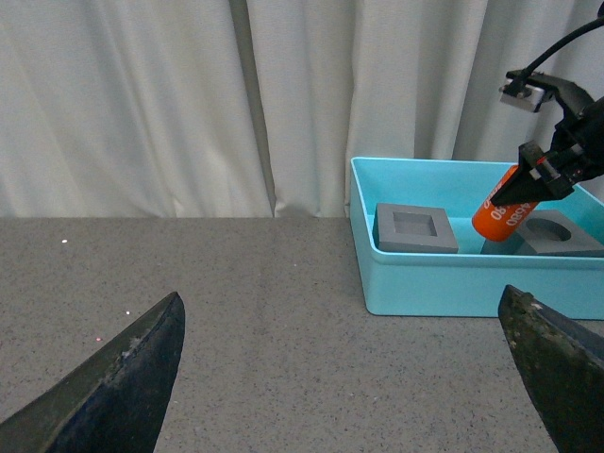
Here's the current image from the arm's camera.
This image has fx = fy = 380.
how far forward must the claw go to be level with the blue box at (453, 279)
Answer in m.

About 0.247 meters, forward only.

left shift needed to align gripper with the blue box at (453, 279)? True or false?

false

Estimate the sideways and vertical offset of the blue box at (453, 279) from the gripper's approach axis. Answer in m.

It's 0.155 meters to the right and 0.181 meters down in the gripper's frame.

